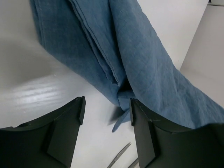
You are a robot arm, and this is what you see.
**Question:** Is the cloth seen at (140,52) less than 3.8 cm from where the fingers end? Return a boolean.
**Answer:** false

